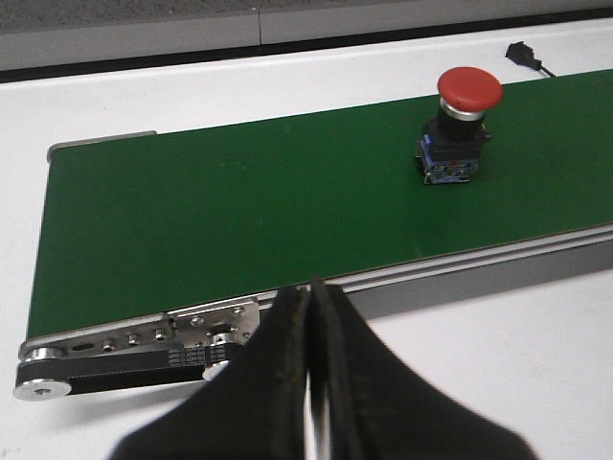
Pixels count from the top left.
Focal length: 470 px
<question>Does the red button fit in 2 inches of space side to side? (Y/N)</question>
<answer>Y</answer>
